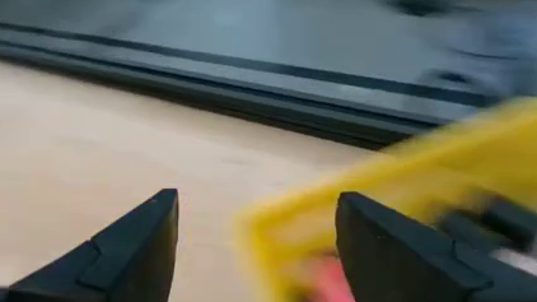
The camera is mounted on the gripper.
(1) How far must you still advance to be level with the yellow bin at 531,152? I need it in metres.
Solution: 0.074 metres
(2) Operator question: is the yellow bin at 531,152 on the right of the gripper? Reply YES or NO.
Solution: YES
